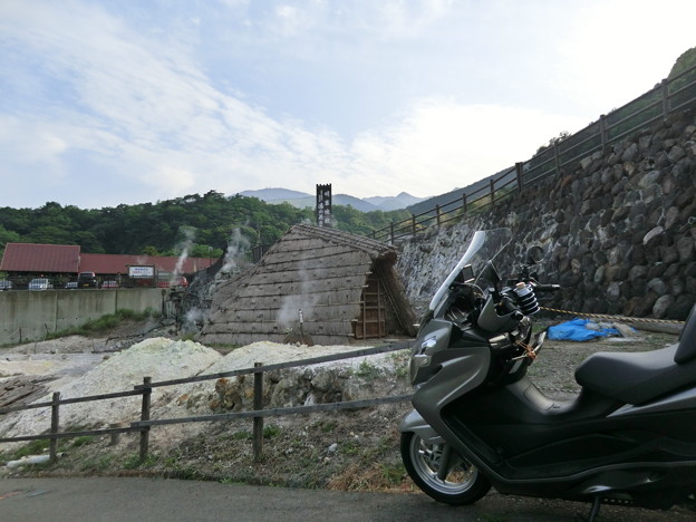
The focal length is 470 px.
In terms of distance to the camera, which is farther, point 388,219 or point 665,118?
point 388,219

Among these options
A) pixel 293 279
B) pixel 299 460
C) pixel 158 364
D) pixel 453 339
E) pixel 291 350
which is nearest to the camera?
pixel 453 339

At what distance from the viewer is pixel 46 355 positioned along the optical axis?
80.0 ft

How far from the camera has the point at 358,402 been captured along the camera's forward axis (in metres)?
3.81

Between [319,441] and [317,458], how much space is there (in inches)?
13.7

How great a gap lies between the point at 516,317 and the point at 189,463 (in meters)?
4.01

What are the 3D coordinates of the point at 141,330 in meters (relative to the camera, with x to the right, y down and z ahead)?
(-14.27, 4.81, 32.66)

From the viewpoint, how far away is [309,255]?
1503 centimetres

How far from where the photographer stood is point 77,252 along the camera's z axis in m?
45.6

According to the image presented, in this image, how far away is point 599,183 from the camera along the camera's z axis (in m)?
11.8

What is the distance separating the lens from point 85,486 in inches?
199

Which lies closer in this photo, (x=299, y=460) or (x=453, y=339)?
(x=453, y=339)

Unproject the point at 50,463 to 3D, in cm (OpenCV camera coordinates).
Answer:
(-432, 294, 687)

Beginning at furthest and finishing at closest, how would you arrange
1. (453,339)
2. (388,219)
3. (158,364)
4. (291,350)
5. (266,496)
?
(388,219), (158,364), (291,350), (266,496), (453,339)

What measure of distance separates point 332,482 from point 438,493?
1167 mm

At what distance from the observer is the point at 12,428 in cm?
946

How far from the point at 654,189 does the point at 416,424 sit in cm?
971

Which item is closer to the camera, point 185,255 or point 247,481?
point 247,481

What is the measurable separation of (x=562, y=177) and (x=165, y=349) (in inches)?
454

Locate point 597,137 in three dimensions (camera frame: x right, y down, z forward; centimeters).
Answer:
(674, -333, 1280)

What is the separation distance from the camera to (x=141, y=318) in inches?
1352

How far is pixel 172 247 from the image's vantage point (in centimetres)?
6412

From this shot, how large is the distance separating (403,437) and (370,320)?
10674mm
